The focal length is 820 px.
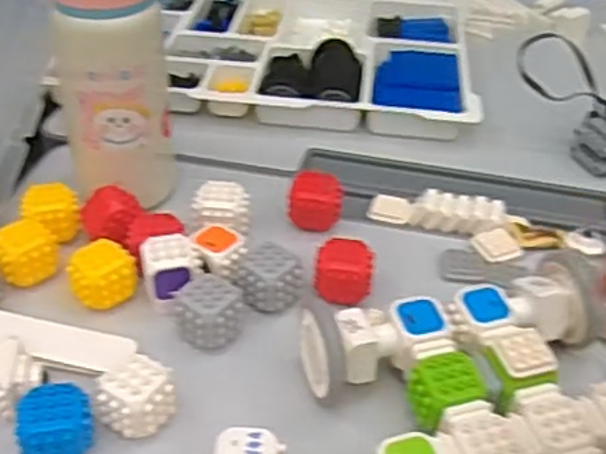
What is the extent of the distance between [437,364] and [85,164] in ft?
0.940

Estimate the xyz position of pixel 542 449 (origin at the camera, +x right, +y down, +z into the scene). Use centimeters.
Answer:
(11.6, 10.8, 40.3)

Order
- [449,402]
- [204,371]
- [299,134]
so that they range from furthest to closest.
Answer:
1. [299,134]
2. [204,371]
3. [449,402]

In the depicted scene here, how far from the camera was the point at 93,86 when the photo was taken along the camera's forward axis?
529 mm

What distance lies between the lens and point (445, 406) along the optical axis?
1.380ft

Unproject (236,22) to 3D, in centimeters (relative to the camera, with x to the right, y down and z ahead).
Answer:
(-6.7, -20.8, 83.4)

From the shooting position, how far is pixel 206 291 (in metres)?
0.486

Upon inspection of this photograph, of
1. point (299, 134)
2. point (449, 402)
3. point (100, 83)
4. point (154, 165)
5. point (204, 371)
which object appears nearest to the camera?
point (449, 402)

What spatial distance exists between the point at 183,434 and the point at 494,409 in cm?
16.5

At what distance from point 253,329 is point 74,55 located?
8.12 inches

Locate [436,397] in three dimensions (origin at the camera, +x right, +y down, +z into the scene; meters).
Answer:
(0.068, 0.087, 0.423)

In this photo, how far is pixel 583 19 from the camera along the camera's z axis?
2.803 feet

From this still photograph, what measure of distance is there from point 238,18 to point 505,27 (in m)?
0.286

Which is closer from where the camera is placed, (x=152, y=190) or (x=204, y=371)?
(x=204, y=371)

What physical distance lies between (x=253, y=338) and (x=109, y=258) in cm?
10.2

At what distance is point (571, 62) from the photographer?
67.6 cm

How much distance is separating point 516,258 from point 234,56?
35.4 cm

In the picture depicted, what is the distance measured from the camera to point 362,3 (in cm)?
86.8

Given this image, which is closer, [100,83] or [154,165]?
[100,83]

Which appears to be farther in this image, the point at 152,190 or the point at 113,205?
the point at 152,190

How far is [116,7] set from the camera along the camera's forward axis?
0.507 metres

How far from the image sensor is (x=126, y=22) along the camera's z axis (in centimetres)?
51.4

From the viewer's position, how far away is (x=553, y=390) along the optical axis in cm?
43.2
